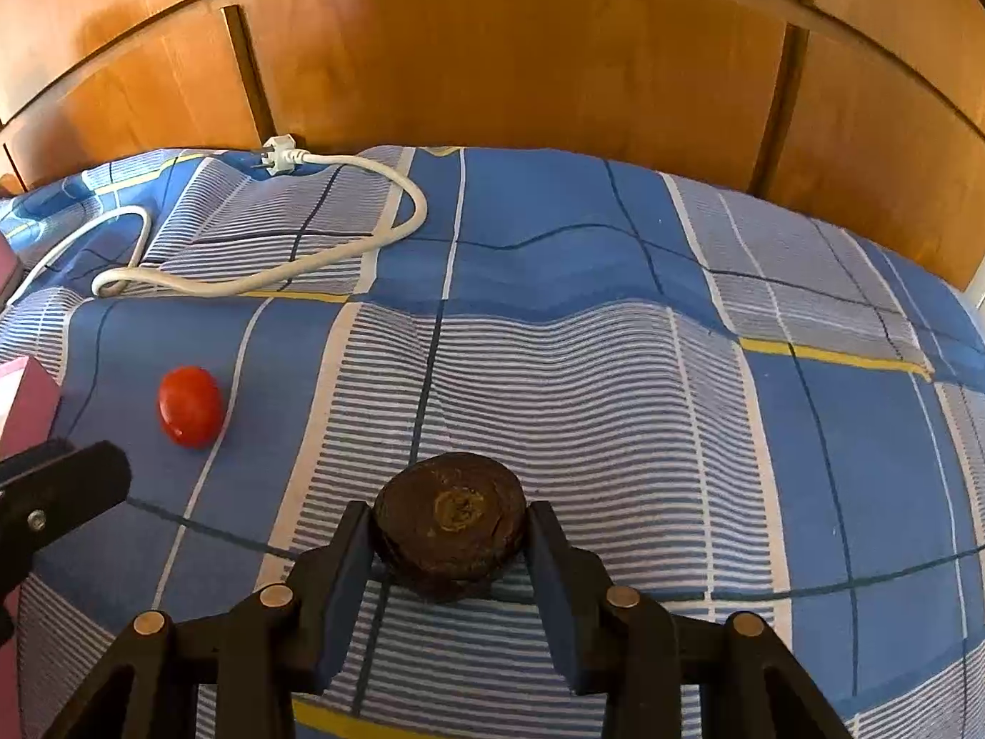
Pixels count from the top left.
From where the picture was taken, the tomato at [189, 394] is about 13.9 cm away.
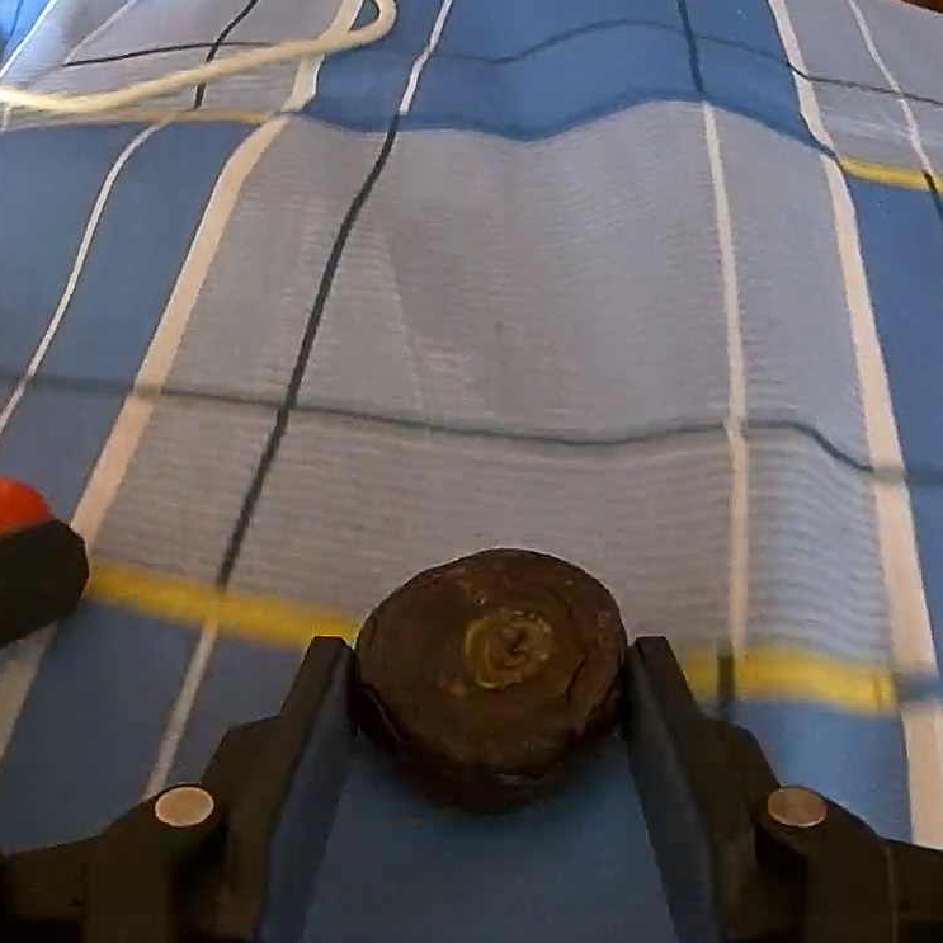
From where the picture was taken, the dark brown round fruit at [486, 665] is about 10.8 cm away.
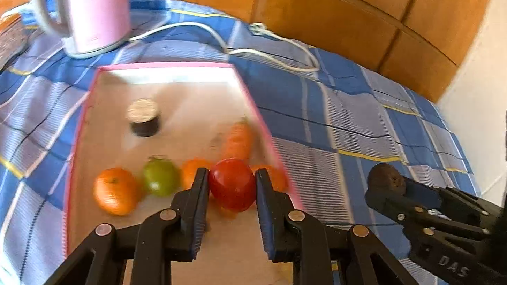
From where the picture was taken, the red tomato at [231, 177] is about 10.7 cm away.
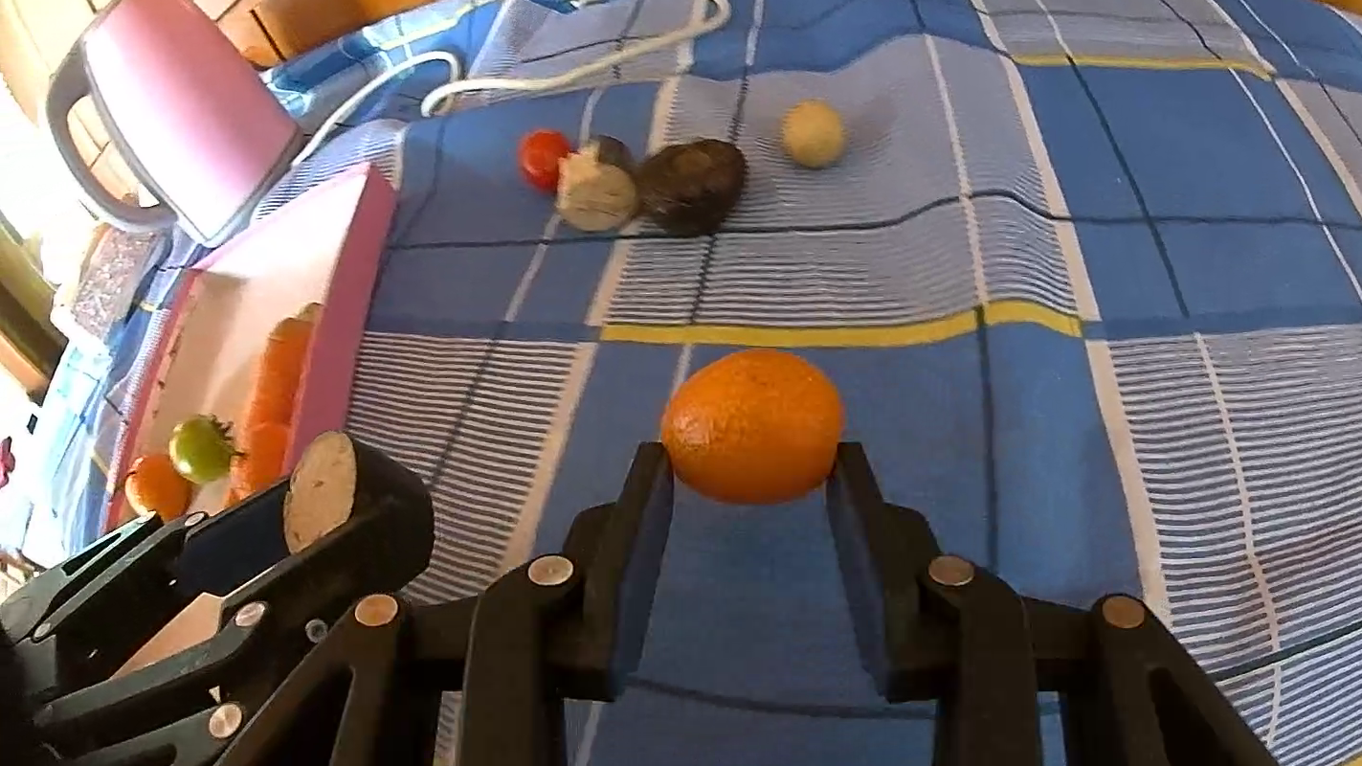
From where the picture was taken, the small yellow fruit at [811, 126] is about 21.8 cm away.
